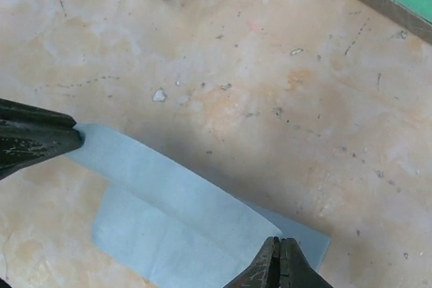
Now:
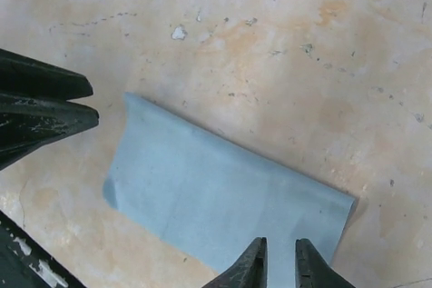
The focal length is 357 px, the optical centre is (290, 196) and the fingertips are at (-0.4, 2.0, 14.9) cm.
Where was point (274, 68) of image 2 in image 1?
[248, 129]
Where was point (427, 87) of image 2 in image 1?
[385, 147]
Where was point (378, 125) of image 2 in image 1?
[343, 181]
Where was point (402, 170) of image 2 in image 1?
[367, 221]
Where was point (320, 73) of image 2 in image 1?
[290, 133]
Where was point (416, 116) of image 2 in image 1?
[376, 173]
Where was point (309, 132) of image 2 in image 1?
[282, 187]
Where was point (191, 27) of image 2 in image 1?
[171, 91]
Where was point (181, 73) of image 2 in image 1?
[162, 132]
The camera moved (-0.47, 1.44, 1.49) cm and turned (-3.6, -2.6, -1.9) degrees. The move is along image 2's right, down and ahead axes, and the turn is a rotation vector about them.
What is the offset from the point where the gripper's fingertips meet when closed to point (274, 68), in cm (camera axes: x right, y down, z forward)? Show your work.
In image 1: (248, 129)
Lens distortion: small
Corrected for the turn = (248, 129) rotated by (3.6, 2.6, 1.9) degrees = (267, 105)
Parallax in y = 105 − 68 = 37 px
Pixels from centre = 105 − 196 = -91 px
Depth = (focal length × move down − pixels from centre × move ahead) ÷ parallax = (357 × 1.44 − (-91) × 1.49) ÷ 37 = (514.08 − (-135.59)) ÷ 37 = 649.67 ÷ 37 = 17.6 cm
Right of the camera = (x − centre x) × depth ÷ focal length = (274 − 290) × 17.6 ÷ 357 = -0.8 cm
Down from the camera = (y − centre y) × depth ÷ focal length = (68 − 196) × 17.6 ÷ 357 = -6.3 cm
Offset = (right, down, depth) − fingertips = (-0.8, -6.3, 17.6) − (-0.4, 2.0, 14.9) = (-0.4, -8.3, 2.7) cm
If I closed now, would that point be between the fingertips? no
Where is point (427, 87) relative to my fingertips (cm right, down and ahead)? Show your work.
In image 1: (385, 147)
Lens distortion: small
Corrected for the turn = (385, 147) rotated by (3.6, 2.6, 1.9) degrees = (406, 127)
Parallax in y = 127 − 87 = 40 px
Pixels from centre = 127 − 196 = -69 px
Depth = (focal length × move down − pixels from centre × move ahead) ÷ parallax = (357 × 1.44 − (-69) × 1.49) ÷ 40 = (514.08 − (-102.81)) ÷ 40 = 616.89 ÷ 40 = 15.4 cm
Right of the camera = (x − centre x) × depth ÷ focal length = (427 − 290) × 15.4 ÷ 357 = 5.9 cm
Down from the camera = (y − centre y) × depth ÷ focal length = (87 − 196) × 15.4 ÷ 357 = -4.7 cm
Offset = (right, down, depth) − fingertips = (5.9, -4.7, 15.4) − (-0.4, 2.0, 14.9) = (6.3, -6.7, 0.5) cm
If I closed now, would that point be between the fingertips? no
